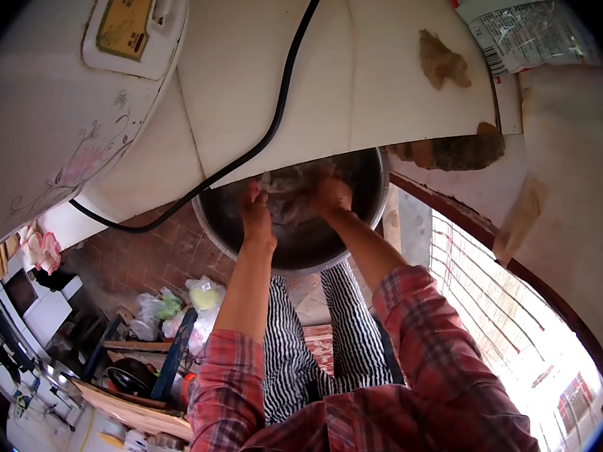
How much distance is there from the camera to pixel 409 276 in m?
0.261

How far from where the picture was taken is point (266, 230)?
36.6 cm

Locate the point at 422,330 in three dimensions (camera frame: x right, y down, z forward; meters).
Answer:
(0.133, 0.112, 0.210)

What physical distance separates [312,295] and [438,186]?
899mm

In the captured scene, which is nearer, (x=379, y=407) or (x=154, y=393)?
(x=379, y=407)

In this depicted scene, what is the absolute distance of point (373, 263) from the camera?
0.330m

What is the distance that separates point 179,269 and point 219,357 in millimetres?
959

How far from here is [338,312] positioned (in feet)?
2.084

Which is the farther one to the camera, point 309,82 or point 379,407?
point 379,407

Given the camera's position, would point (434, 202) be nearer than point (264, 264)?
No

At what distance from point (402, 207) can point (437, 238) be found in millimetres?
321

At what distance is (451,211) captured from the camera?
396mm

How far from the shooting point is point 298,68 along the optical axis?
5.88 inches

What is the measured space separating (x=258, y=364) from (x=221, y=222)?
0.306 metres

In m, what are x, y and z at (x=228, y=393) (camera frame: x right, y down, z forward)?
(-0.089, 0.202, 0.218)

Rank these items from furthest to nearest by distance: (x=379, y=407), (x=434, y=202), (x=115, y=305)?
(x=115, y=305), (x=434, y=202), (x=379, y=407)

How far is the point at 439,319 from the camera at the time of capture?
20.9 centimetres

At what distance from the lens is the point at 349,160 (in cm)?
45.4

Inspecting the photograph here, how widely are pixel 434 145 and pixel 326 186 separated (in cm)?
23.1

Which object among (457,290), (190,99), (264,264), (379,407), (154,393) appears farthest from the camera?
(457,290)

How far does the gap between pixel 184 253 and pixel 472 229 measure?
1115 mm

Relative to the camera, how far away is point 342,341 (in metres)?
0.560

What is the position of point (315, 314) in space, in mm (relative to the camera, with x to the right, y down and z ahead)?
(74, 470, 1175)
